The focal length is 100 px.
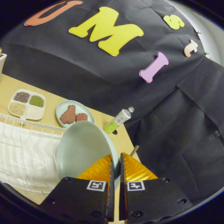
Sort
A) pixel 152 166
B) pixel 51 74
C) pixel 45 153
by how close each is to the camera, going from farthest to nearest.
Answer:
1. pixel 152 166
2. pixel 51 74
3. pixel 45 153

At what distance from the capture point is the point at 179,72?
711 mm

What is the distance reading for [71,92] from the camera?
23.68 inches

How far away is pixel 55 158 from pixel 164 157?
883mm

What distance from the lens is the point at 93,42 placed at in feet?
1.32

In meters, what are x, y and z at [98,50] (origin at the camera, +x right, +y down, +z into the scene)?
(-0.080, -0.389, 0.452)

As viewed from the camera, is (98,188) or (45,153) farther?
(45,153)

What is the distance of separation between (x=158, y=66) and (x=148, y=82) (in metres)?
0.17

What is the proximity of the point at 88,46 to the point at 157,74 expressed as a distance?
559mm

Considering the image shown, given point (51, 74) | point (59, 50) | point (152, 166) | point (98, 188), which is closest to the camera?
point (98, 188)

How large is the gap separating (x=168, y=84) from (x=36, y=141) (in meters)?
1.03

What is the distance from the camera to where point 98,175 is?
0.274 feet

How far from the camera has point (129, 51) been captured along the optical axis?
49.6cm

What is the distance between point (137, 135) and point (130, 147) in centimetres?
41.9

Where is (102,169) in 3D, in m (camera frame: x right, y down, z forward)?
(-0.012, 0.076, 0.097)

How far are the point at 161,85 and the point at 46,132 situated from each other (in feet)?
2.94

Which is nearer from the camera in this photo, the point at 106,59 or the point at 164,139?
the point at 106,59

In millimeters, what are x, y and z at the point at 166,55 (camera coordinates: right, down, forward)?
(402, -502, 559)

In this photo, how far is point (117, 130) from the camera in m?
0.71

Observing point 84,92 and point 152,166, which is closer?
point 84,92

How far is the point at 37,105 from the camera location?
0.37 m

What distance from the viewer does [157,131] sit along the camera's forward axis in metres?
0.89

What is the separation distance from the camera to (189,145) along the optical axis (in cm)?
62.1
